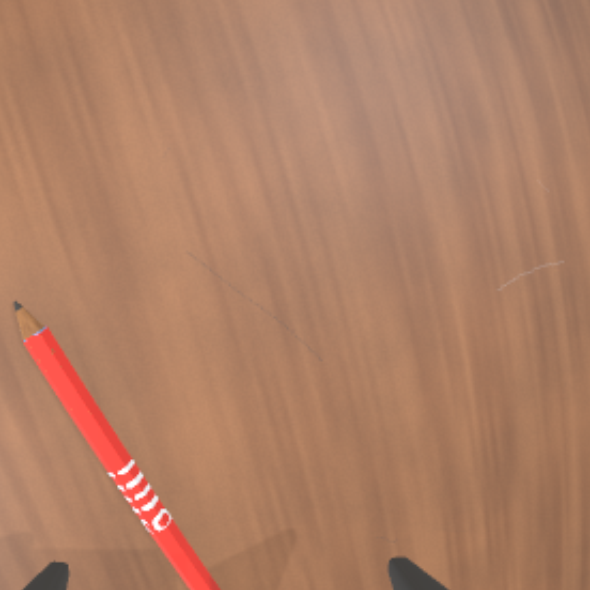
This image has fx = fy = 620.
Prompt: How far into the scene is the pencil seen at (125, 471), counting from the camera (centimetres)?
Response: That's 15.5 centimeters.

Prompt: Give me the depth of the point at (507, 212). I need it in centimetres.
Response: The camera is 18.2 centimeters from the point at (507, 212).

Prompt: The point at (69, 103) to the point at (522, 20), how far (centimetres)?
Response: The distance is about 13.9 centimeters.

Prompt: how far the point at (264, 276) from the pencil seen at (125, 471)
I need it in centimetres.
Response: 6.4 centimeters

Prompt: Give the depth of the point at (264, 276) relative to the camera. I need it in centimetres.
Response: It's roughly 16.6 centimeters from the lens.

